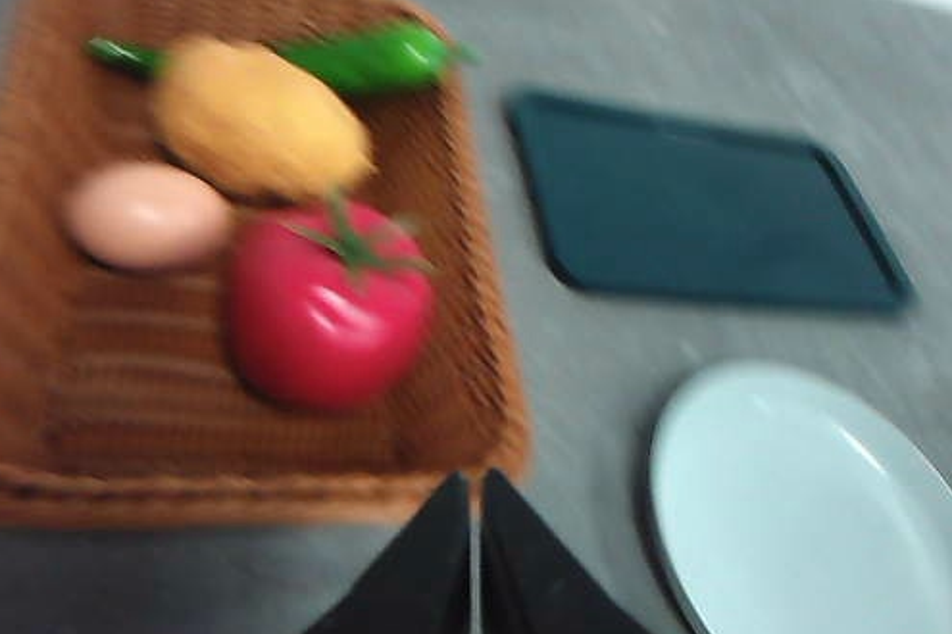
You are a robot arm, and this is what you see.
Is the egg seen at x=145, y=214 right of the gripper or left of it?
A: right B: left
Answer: B: left
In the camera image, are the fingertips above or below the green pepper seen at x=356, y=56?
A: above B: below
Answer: B: below
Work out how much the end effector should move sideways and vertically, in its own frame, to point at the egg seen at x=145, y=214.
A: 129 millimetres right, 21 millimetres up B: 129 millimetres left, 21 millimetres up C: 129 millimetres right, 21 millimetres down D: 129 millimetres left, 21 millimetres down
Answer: D: 129 millimetres left, 21 millimetres down
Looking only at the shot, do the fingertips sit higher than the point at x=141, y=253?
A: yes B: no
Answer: B: no
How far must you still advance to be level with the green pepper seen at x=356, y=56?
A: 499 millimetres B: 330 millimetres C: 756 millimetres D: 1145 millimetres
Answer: B: 330 millimetres
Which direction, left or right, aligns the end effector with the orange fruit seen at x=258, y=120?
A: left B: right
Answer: A: left
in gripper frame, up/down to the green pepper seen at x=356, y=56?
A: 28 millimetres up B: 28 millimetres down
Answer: A: 28 millimetres up
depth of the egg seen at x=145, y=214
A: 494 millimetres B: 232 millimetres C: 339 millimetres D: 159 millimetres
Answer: C: 339 millimetres
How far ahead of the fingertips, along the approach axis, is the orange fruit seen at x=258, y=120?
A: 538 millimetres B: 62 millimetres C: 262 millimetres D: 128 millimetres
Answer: C: 262 millimetres
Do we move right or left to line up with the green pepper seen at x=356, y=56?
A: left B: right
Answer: A: left
